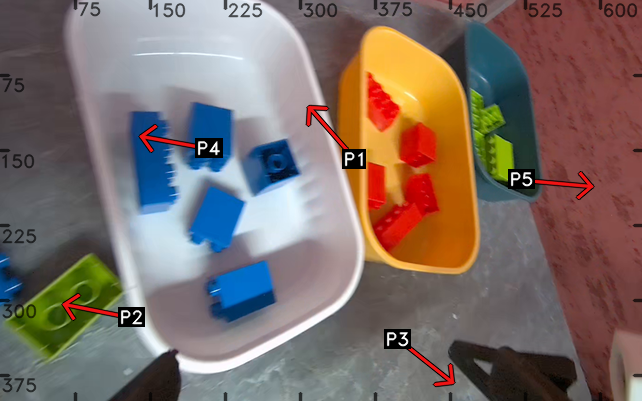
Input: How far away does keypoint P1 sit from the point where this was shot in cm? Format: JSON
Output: {"value_cm": 27.8}
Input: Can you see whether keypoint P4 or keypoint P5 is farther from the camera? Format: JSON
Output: {"value": "keypoint P5"}
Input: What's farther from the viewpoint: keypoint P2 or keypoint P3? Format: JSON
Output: {"value": "keypoint P3"}
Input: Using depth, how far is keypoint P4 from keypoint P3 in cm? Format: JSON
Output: {"value_cm": 39.4}
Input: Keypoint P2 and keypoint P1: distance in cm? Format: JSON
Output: {"value_cm": 21.0}
